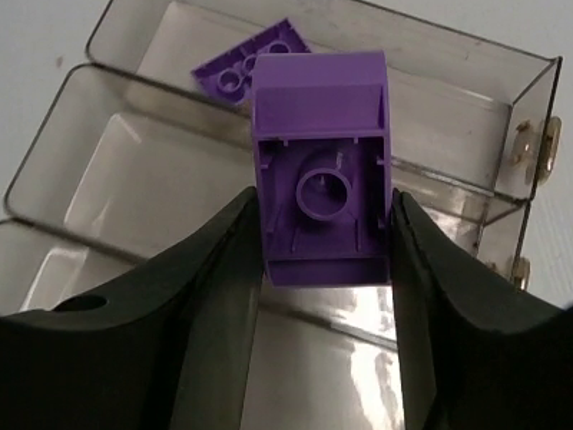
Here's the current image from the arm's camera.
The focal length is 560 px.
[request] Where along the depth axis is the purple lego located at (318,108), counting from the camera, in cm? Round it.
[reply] Estimated at 13 centimetres.
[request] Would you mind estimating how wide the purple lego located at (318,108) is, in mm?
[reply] roughly 31 millimetres
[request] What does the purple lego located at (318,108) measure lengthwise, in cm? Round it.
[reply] About 6 centimetres.
